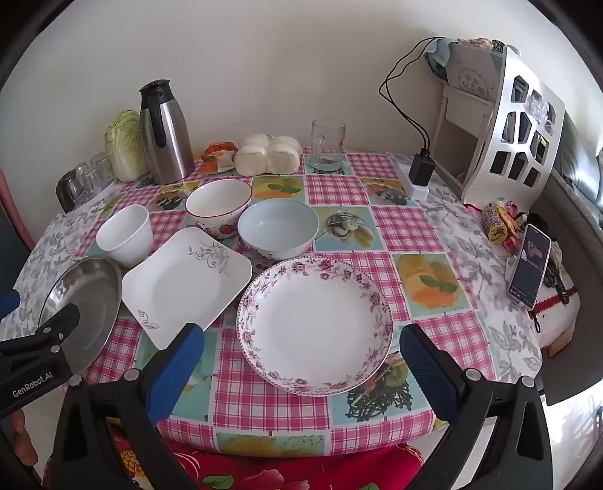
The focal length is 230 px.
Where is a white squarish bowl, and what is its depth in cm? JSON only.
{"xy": [279, 228], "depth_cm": 35.6}
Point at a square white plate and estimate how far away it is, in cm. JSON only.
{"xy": [193, 276], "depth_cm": 31.7}
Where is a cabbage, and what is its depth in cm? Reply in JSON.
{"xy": [122, 137], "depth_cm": 40.7}
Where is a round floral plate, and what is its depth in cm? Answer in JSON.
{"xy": [315, 327], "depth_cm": 27.4}
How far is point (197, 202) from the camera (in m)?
0.371
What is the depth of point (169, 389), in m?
0.066
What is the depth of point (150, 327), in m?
0.242
